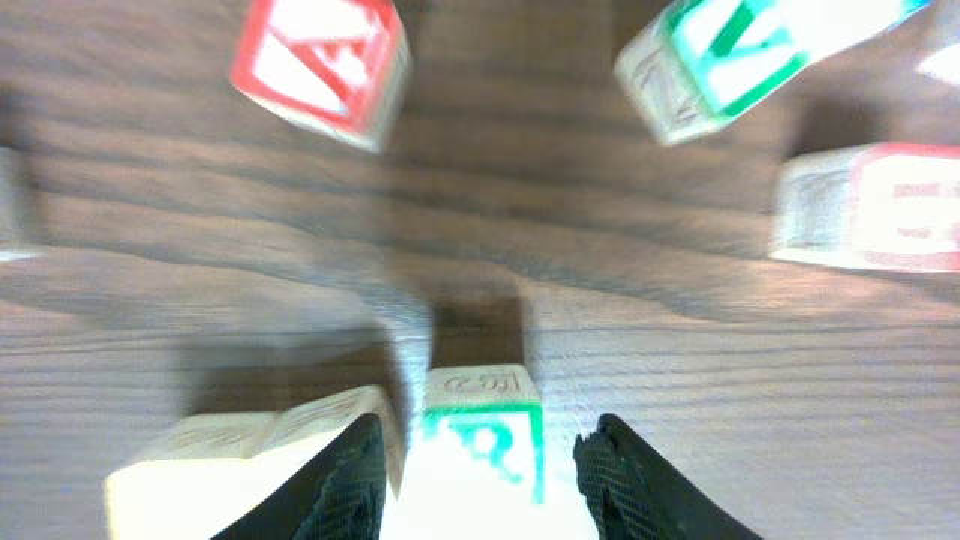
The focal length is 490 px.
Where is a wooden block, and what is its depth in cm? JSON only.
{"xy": [18, 227], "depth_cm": 13.3}
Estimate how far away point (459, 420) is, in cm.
11.8
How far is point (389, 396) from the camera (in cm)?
14.9
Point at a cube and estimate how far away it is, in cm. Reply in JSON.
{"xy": [722, 50], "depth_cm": 11.3}
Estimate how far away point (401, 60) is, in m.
0.128
